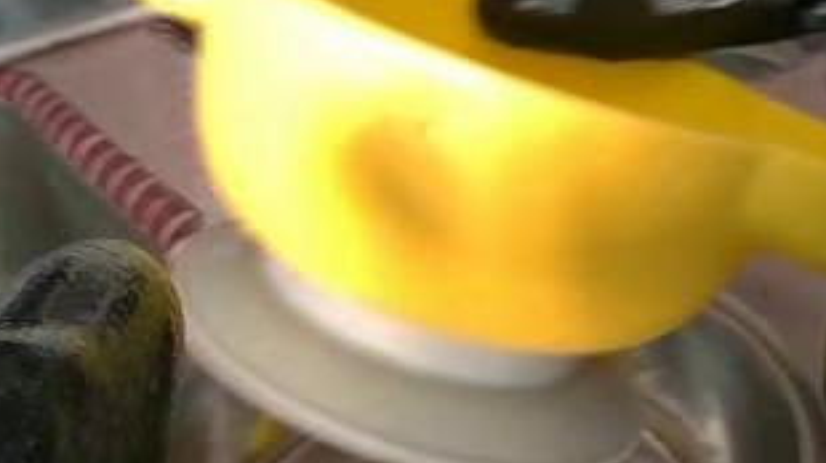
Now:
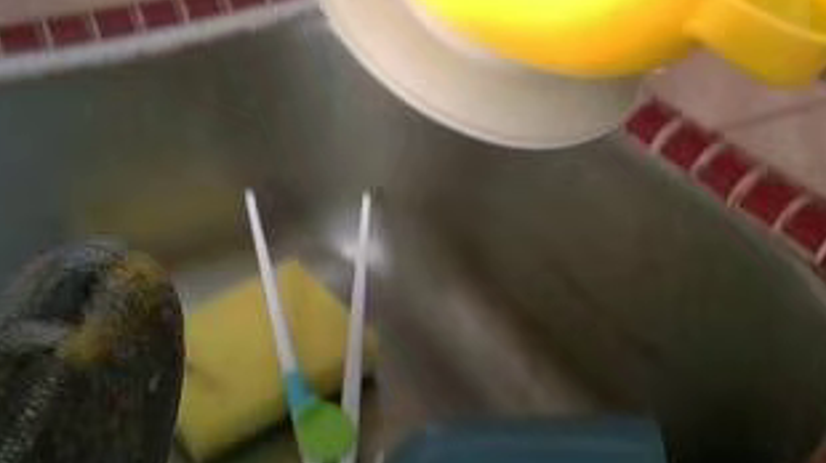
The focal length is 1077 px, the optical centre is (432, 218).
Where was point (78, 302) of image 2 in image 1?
on the gripper
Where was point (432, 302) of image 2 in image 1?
hidden
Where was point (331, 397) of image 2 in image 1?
out of view
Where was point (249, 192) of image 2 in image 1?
out of view
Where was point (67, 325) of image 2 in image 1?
on the gripper
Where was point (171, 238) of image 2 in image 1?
out of view
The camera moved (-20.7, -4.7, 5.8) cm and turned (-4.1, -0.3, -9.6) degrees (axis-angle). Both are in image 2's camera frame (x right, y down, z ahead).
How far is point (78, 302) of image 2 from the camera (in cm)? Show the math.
In image 1: it moves with the camera, so can't triangulate
Estimated depth ≈ 8.6 cm
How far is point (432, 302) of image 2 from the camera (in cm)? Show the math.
In image 1: hidden, so can't triangulate
Estimated depth ≈ 51.2 cm
